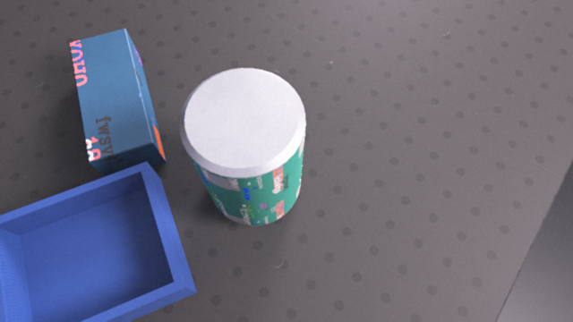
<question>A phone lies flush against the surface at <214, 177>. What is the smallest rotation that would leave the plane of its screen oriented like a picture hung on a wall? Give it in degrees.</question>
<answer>0</answer>
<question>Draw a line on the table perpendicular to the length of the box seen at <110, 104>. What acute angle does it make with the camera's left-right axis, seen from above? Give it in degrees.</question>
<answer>20</answer>
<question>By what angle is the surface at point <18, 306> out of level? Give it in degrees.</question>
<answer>90</answer>
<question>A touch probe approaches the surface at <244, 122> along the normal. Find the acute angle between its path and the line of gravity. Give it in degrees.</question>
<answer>0</answer>
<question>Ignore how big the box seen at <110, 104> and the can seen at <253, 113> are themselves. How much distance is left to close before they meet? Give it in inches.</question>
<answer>1.6</answer>
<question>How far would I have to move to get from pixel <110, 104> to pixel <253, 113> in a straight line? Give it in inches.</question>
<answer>5.9</answer>
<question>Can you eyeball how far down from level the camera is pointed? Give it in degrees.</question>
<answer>66</answer>
